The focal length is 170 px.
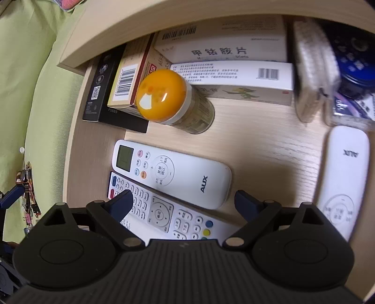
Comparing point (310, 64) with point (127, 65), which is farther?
point (127, 65)

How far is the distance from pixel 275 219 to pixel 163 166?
0.12 m

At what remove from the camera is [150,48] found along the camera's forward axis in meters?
0.14

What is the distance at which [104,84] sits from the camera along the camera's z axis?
0.528 feet

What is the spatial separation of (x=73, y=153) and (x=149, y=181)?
100 mm

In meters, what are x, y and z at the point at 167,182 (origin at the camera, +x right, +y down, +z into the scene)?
(-0.016, 0.026, 0.169)

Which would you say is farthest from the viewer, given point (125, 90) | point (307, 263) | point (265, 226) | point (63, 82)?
point (63, 82)

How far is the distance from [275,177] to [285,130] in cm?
4.1

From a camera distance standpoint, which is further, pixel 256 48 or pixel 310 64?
pixel 256 48

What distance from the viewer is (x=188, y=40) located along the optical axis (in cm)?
12.1

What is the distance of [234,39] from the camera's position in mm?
106

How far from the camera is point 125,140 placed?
0.21 metres

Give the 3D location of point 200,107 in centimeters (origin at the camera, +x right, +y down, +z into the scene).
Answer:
(1.3, -4.0, 14.2)

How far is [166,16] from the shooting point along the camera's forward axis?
0.266 feet

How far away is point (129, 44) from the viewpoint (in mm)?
154

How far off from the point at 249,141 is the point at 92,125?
17.8 cm

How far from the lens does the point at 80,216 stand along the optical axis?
7.7 cm
